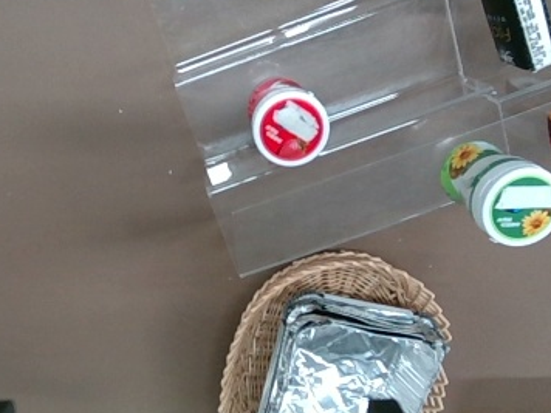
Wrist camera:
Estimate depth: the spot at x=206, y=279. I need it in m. 0.640 m.
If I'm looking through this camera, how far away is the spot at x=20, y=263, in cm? 61.4 cm.
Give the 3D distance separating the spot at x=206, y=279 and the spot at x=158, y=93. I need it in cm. 19.9 cm.
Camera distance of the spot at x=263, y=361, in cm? 64.6 cm.
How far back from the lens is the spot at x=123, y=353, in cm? 65.6 cm.
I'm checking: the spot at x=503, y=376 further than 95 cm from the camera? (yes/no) No.
